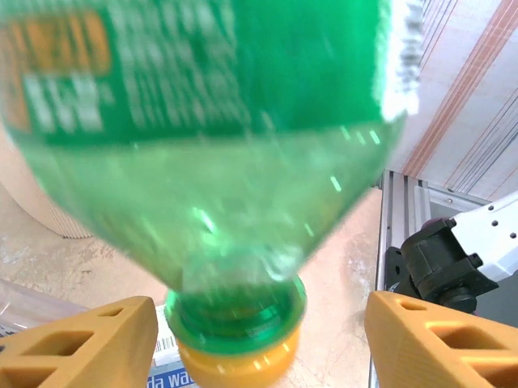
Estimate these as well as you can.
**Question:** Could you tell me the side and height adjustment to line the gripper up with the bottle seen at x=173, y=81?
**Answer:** Move 1.5cm to the left and 6.5cm up.

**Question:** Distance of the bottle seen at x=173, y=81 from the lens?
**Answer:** Its depth is about 5.5cm.

